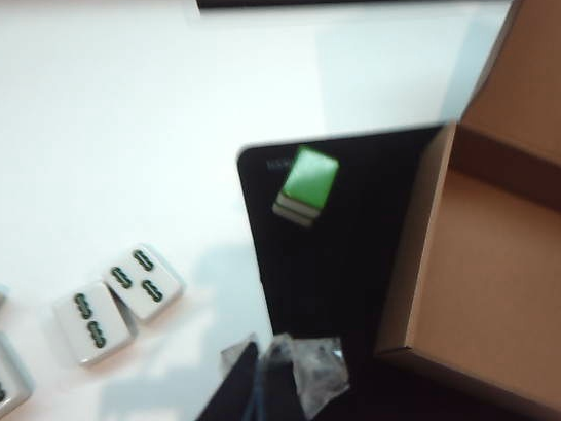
[request] I'm curious how wide the green tile at pixel (313, 171) is. Use a full sentence.
[reply] From the image, the width of the green tile at pixel (313, 171) is estimated at 1.2 inches.
[request] Camera-to-green tile at pixel (313, 171) range? Use a full sentence.
[reply] From the viewpoint of this photo, the green tile at pixel (313, 171) is 13.6 inches away.
